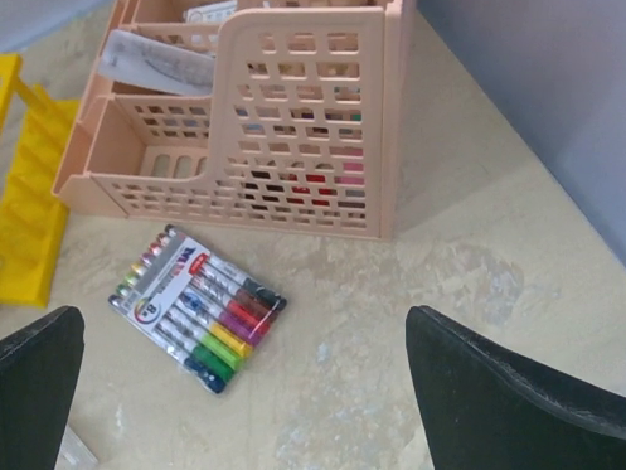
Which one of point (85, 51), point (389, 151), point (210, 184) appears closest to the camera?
point (389, 151)

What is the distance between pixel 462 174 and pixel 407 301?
0.129 meters

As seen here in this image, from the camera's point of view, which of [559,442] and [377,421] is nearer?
[559,442]

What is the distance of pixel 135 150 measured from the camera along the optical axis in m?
0.535

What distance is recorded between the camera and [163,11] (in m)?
0.562

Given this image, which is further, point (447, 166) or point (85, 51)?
point (85, 51)

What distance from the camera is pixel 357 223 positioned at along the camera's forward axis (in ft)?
1.563

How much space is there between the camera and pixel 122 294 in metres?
0.492

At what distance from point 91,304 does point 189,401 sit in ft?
0.455

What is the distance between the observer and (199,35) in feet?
1.653

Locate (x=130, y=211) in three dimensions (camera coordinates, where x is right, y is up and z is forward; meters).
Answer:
(-0.177, 0.023, 0.515)

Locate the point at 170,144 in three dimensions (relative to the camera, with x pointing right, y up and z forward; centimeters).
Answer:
(-14.5, 9.2, 54.8)

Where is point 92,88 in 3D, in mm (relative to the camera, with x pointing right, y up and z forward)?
(-229, 152, 551)

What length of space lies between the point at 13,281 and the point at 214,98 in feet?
1.053

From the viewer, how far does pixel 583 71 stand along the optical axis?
45.2 centimetres

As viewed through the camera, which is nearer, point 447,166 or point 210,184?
point 210,184

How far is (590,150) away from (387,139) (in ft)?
0.774

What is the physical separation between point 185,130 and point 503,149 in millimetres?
293

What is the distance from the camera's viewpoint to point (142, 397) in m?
0.465

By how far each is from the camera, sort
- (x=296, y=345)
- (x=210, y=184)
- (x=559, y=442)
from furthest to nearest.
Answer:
(x=296, y=345) > (x=210, y=184) > (x=559, y=442)

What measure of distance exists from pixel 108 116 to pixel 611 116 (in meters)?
0.412

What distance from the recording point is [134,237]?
526mm

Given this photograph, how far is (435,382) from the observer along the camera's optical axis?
130mm
